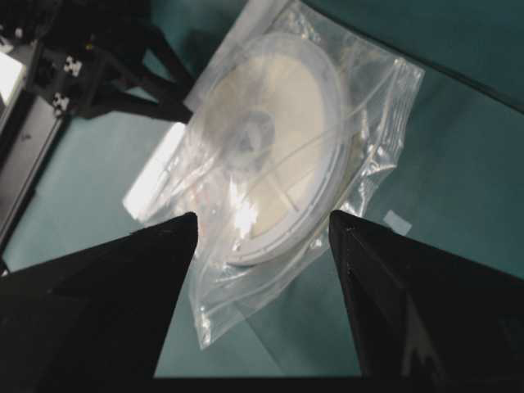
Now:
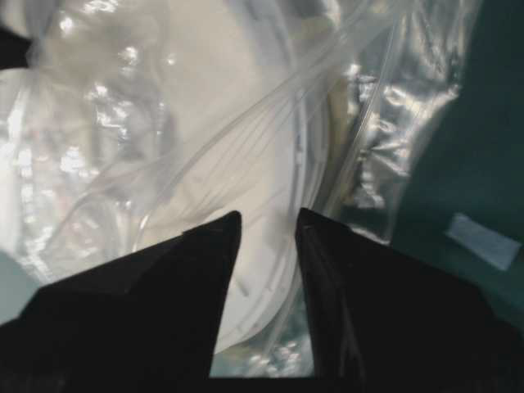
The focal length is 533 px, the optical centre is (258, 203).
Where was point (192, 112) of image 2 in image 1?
[279, 140]
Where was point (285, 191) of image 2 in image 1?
[314, 182]
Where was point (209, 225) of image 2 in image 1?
moved
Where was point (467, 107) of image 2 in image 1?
[402, 153]
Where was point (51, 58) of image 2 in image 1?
[208, 102]
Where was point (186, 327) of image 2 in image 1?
moved
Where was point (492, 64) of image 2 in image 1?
[415, 136]
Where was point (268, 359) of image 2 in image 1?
[281, 274]
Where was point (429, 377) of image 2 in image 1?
on the gripper
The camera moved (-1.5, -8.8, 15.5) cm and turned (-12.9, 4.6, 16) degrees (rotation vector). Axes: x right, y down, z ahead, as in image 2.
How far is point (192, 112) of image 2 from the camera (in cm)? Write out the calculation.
In image 1: (279, 140)
Lens distortion: small
Corrected for the turn = (279, 140) rotated by (12.9, -4.6, -16) degrees = (200, 17)
Disparity in y = 17 - 112 = -95 px
Pixels from centre = 17 - 203 = -186 px
Depth = (focal length * move down - pixels from centre * move ahead) / disparity = (533 * (-8.8) - (-186) * 15.5) / (-95) = (-4690.4 - (-2883)) / (-95) = -1807.4 / (-95) = 19.0 cm
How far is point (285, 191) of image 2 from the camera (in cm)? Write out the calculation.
In image 1: (314, 182)
Lens distortion: small
Corrected for the turn = (314, 182) rotated by (12.9, -4.6, -16) degrees = (247, 51)
Disparity in y = 51 - 191 = -140 px
Pixels from centre = 51 - 203 = -152 px
Depth = (focal length * move down - pixels from centre * move ahead) / disparity = (533 * (-8.8) - (-152) * 15.5) / (-140) = (-4690.4 - (-2356)) / (-140) = -2334.4 / (-140) = 16.7 cm
